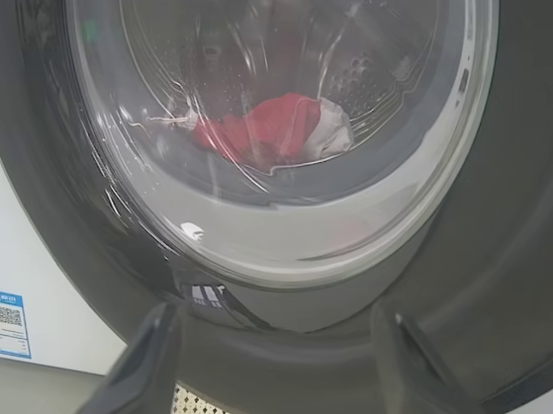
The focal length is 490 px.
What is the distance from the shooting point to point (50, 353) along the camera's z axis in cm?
55.4

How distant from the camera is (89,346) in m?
0.54

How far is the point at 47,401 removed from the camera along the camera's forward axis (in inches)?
21.81

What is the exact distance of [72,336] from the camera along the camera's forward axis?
1.762ft

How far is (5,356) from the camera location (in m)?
0.56
